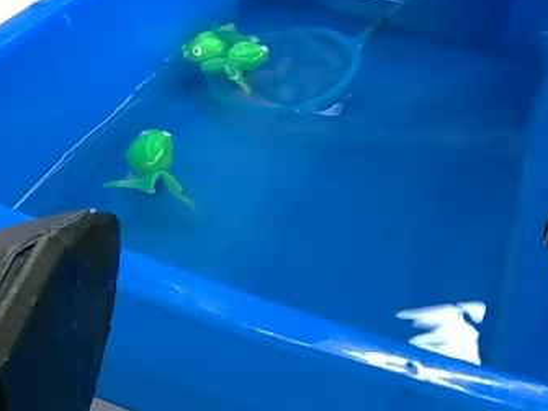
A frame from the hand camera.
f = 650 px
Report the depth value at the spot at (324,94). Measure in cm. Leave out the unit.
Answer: 32.2
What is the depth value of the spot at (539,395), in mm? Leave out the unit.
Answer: 124
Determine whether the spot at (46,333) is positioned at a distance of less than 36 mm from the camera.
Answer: no
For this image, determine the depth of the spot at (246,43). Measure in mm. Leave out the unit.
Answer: 333
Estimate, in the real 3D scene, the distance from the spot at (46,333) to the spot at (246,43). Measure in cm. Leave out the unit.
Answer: 28.3
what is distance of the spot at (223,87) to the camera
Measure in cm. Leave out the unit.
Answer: 31.8
